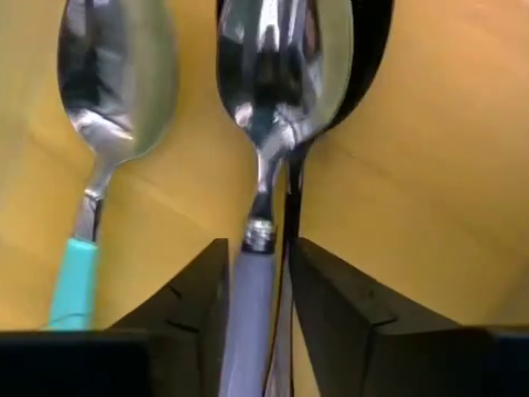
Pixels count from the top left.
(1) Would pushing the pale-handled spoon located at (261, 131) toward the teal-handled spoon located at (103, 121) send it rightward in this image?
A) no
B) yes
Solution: A
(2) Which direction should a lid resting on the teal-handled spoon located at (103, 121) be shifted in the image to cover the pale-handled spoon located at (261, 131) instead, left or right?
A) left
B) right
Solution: B
